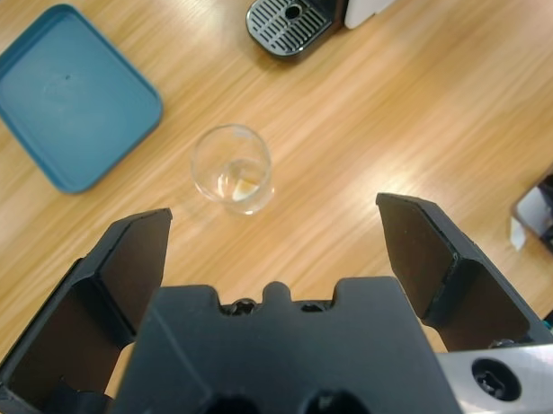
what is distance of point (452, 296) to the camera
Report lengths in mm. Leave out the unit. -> 76
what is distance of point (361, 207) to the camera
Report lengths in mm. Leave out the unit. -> 302
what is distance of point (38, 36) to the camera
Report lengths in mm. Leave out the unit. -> 365
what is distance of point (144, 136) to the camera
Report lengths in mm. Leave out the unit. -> 330
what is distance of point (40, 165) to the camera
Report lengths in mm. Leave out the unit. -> 331
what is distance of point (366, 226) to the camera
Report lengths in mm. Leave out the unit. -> 298
